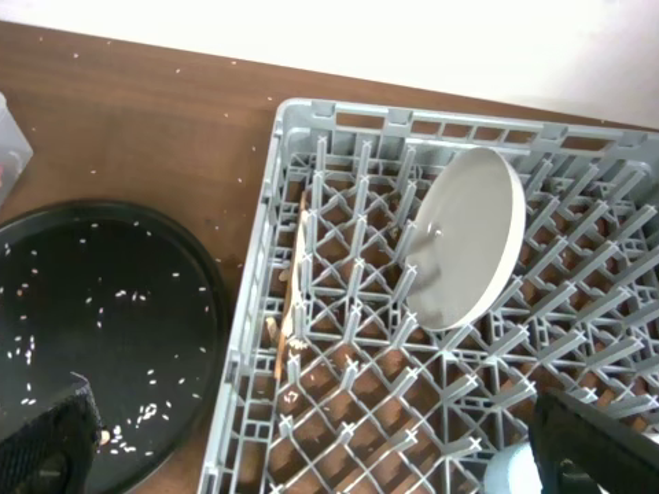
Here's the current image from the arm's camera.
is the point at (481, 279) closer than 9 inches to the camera no
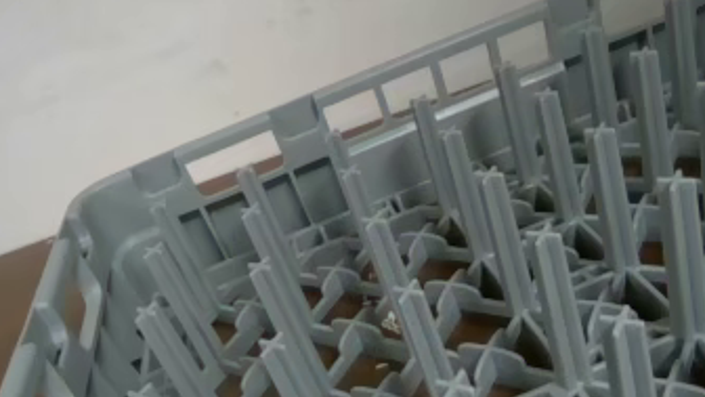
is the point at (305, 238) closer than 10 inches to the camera no
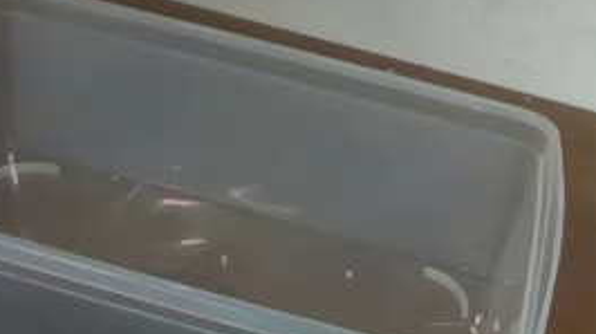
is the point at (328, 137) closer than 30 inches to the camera yes
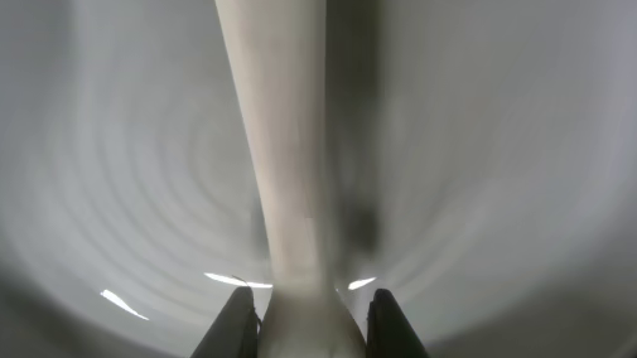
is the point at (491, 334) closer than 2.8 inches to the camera no
